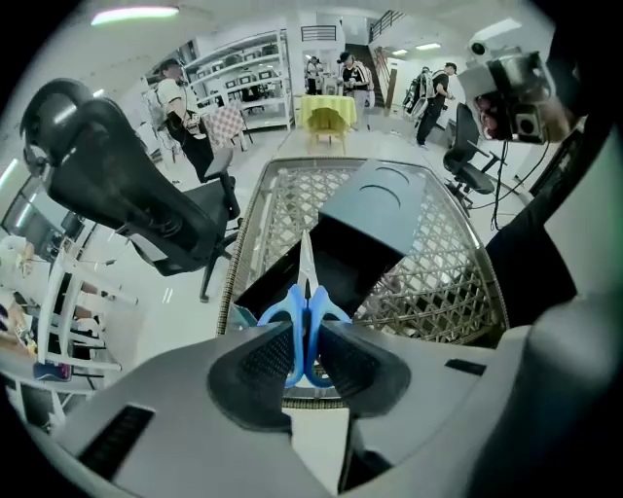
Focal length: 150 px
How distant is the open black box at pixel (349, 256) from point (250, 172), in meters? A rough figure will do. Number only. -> 1.83
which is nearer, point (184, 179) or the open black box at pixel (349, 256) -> open black box at pixel (349, 256)
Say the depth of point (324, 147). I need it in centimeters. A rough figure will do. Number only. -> 184
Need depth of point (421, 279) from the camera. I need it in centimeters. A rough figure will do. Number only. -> 23
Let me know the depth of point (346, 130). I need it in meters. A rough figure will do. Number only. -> 1.42
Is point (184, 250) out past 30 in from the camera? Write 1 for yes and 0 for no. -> 0
